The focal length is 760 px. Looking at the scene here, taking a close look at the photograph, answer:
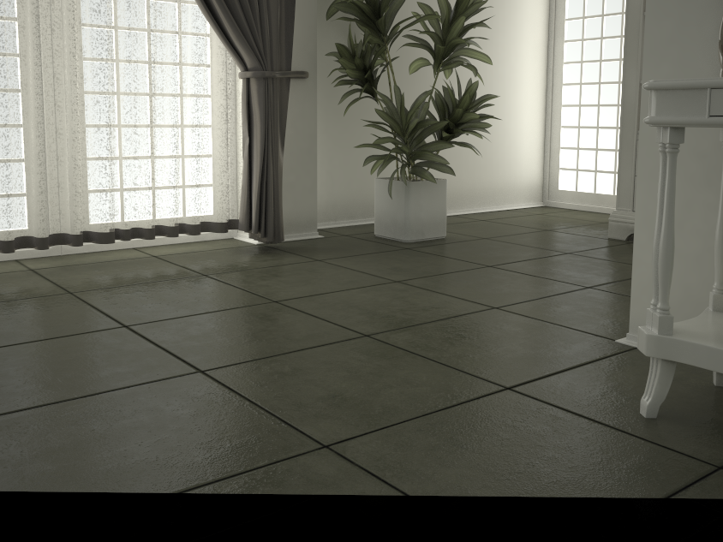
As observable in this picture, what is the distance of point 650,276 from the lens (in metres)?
2.35

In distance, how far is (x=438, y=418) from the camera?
1835 mm

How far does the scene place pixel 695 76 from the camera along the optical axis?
214 centimetres

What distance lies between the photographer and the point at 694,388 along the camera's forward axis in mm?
2030

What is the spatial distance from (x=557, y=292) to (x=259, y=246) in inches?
69.9

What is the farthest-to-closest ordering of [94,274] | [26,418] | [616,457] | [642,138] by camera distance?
[94,274] > [642,138] > [26,418] > [616,457]

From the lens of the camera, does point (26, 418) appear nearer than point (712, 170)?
Yes

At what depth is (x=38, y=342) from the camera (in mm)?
2434

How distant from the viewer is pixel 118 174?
375cm

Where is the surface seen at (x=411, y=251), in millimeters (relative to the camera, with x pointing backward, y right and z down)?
(-4084, 271, -107)

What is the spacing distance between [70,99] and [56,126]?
15 cm

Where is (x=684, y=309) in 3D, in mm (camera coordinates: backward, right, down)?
(-2267, 976, 117)

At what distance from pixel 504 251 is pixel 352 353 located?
6.46ft

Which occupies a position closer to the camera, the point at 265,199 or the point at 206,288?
the point at 206,288

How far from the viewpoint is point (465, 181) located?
5.65 meters

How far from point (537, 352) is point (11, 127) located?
8.32ft

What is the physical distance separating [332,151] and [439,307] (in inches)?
88.8

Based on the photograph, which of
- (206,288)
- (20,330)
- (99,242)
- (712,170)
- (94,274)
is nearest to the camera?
(712,170)

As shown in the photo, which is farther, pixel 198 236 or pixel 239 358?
pixel 198 236

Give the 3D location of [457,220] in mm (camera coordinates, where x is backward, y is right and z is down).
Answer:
(-5320, 682, -357)

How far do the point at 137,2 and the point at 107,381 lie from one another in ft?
7.46

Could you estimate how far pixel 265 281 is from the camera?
3330mm

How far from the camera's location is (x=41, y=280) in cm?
333
